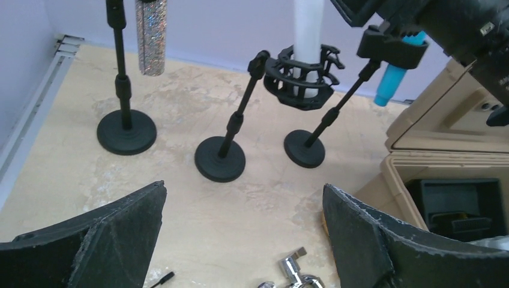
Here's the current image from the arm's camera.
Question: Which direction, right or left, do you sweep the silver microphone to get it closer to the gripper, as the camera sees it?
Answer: right

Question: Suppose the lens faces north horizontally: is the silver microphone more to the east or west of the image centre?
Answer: west

